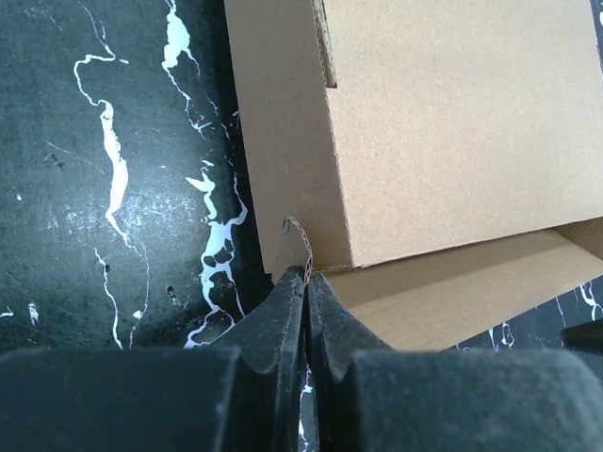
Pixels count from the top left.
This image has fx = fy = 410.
[request] Please verify whether the lens is less than 300 mm from the surface at (x=385, y=171). Answer yes or no.
[reply] Yes
[request] how far between the paper box at (x=457, y=122) and the surface at (x=49, y=306)
Give it in mm. Roughly is fine.
[reply] About 184 mm
[request] What is the distance between the camera and the surface at (x=49, y=306)? Give it in mm. Roughly is fine.
[reply] About 158 mm
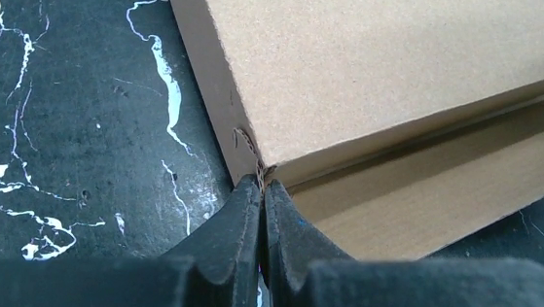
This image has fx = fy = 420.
[request] Please verify whether the lens is less than 65 mm from the paper box at (x=429, y=16). Answer yes or no.
[reply] No
[request] how far between the paper box at (x=429, y=16) and the surface at (x=485, y=17)
Give it in mm. Roughly is fine.
[reply] About 26 mm
[request] What is the distance between the camera and the surface at (x=37, y=35)? Give it in mm. Roughly is fine.
[reply] About 194 mm
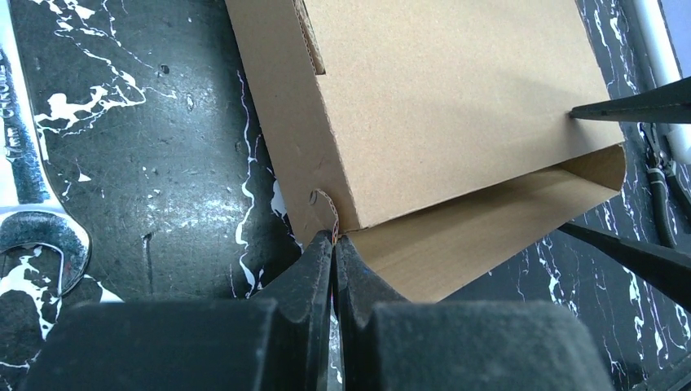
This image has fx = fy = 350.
[request] Please verify whether the lens is less than 340 mm from the surface at (x=536, y=34). Answer yes or no.
[reply] Yes
[request] how far between the wrench at (x=33, y=236) and the surface at (x=54, y=165)
Give it in mm. Roughly is fine.
[reply] About 28 mm
[request] What is the distance between the camera and the wrench at (x=33, y=236)? Give it in mm. Roughly is fine.
[reply] About 129 mm
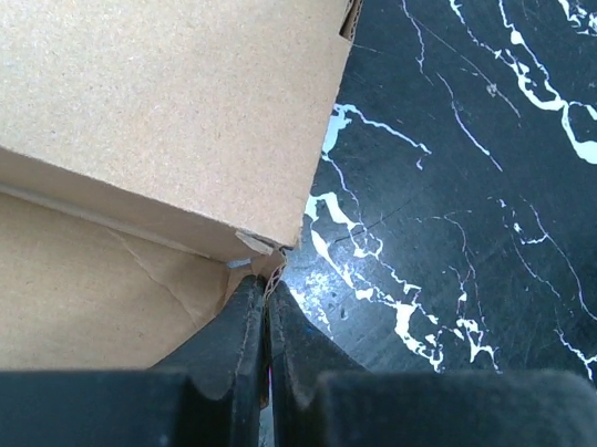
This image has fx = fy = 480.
[request] Please verify whether the lens is less than 50 mm from the box at (x=89, y=95). Answer yes or no.
[reply] No
[request] how far between the surface at (x=57, y=409) and the box at (x=89, y=95)
Give it in mm. Roughly is fine.
[reply] About 105 mm
[request] What is the distance between the camera and the surface at (x=209, y=41)? Give it in mm. Roughly is fine.
[reply] About 125 mm
